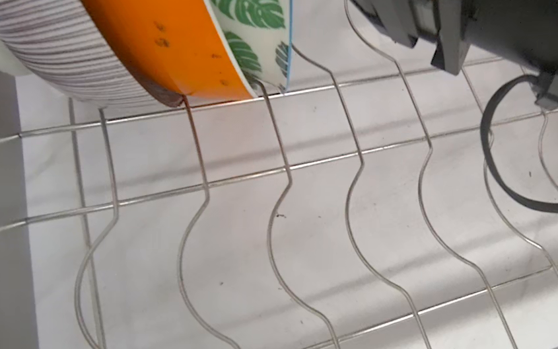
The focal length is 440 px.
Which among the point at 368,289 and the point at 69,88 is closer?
the point at 69,88

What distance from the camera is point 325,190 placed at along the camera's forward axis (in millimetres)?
259

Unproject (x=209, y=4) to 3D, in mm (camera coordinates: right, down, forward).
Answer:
(-23, -59, 189)

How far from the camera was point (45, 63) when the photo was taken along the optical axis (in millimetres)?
198

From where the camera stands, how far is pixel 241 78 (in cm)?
20.3

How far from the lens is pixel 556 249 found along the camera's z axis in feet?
0.778

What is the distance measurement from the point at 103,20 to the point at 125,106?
3.6 centimetres

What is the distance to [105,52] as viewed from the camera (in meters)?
0.189

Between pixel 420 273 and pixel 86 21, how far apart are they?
180 mm

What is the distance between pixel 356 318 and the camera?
22.7 centimetres

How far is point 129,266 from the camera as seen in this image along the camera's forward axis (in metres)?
0.248

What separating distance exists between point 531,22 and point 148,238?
0.204 m

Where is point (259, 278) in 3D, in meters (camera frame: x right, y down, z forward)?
(-0.009, 0.051, 0.239)

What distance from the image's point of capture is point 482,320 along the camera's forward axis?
22.1cm

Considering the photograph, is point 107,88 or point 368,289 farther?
point 368,289

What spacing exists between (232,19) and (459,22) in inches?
3.84

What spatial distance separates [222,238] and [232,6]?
0.111m

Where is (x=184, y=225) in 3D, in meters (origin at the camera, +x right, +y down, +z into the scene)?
(-0.047, 0.026, 0.255)

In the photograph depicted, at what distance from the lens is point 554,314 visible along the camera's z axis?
220mm

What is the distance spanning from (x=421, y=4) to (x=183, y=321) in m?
0.179

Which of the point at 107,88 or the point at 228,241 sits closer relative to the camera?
the point at 107,88
